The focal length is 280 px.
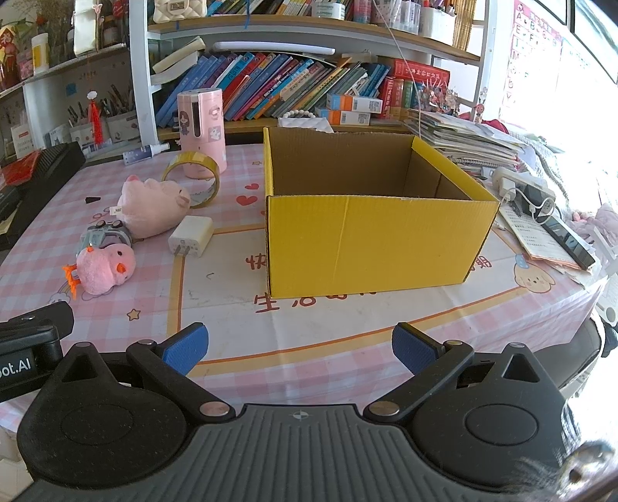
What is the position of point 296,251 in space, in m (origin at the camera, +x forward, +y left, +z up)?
(0.260, 0.002, 0.004)

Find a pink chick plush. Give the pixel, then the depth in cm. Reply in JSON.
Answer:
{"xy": [104, 268], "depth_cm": 26.3}

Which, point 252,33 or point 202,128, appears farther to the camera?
point 252,33

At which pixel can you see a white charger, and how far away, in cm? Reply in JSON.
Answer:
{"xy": [192, 235], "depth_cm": 32.8}

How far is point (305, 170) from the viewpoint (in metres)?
0.431

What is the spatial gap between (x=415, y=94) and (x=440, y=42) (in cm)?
22.8

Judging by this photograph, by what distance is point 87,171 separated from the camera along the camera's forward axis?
0.565m

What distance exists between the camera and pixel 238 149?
2.077 ft

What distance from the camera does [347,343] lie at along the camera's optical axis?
257mm

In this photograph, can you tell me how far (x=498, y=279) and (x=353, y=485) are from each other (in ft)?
1.307

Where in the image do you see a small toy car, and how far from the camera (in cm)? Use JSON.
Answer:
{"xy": [104, 235], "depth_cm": 30.7}

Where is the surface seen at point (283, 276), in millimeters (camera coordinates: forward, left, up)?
(276, 14, -19)

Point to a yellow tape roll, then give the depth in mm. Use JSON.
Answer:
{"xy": [192, 178], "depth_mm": 506}

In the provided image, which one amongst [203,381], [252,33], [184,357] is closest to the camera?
[184,357]

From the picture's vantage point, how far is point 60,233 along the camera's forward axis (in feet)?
1.198

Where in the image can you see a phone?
[567, 241]

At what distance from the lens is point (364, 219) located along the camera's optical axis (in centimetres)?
24.6

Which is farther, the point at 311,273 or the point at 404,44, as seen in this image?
the point at 404,44

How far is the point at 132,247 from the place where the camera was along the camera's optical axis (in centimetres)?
34.7

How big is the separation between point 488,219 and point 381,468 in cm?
29.1

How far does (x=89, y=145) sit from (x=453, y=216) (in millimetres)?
904

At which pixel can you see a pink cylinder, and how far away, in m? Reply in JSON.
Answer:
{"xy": [201, 133], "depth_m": 0.449}

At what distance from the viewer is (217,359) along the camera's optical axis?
0.237 metres
